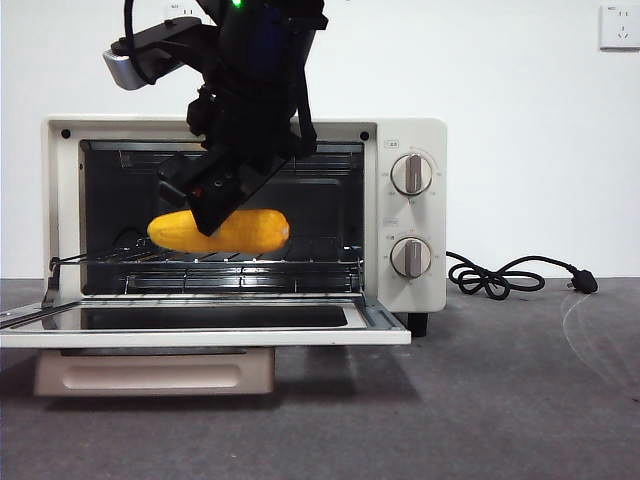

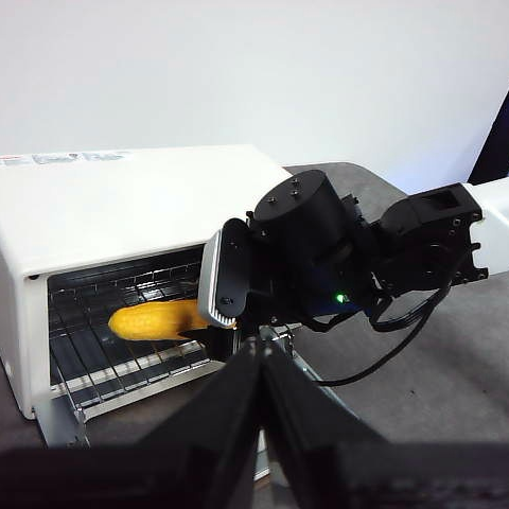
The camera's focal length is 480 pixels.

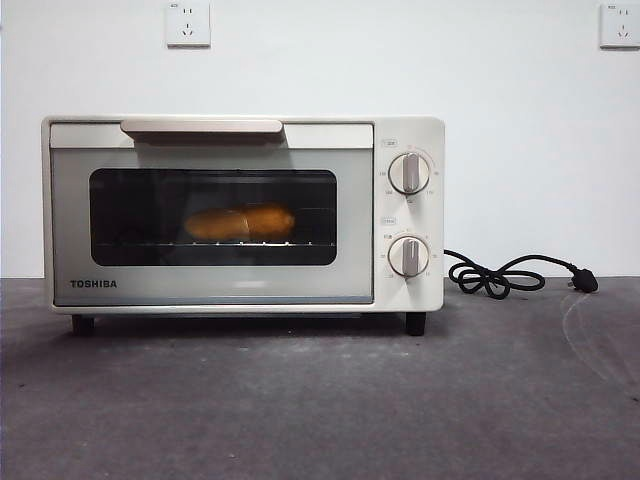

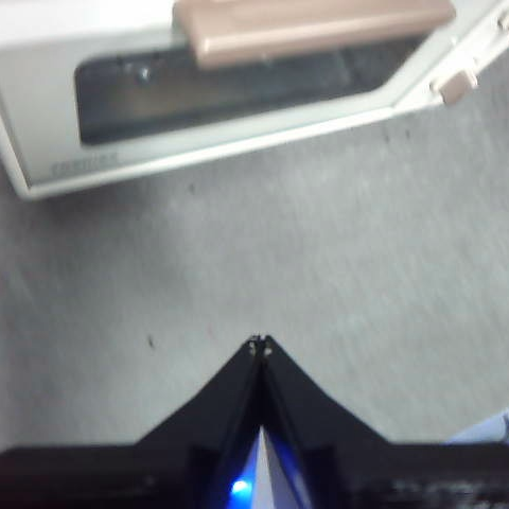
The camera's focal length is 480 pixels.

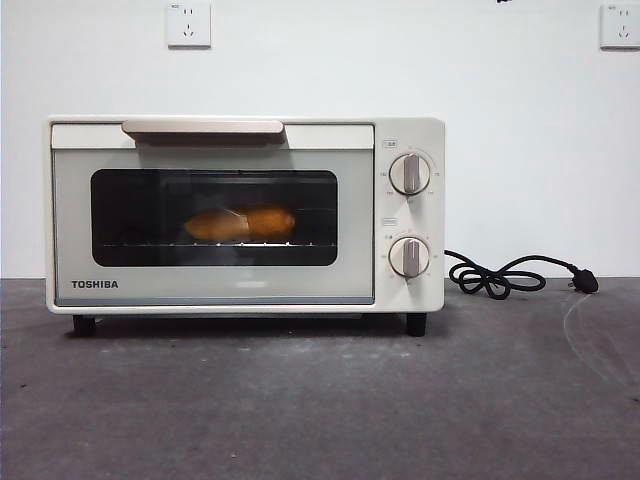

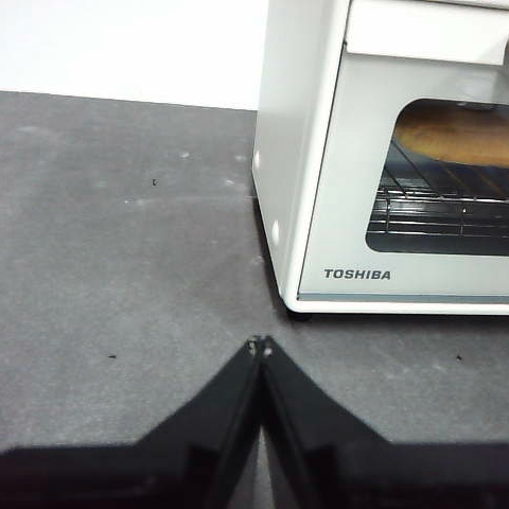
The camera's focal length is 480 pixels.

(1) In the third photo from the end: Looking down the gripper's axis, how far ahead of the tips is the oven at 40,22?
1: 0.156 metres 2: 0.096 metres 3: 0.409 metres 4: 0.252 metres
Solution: 2: 0.096 metres
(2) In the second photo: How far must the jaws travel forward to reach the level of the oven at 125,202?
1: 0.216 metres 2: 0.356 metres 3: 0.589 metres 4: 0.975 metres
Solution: 2: 0.356 metres
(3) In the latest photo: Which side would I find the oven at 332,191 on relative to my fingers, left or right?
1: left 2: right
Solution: 2: right
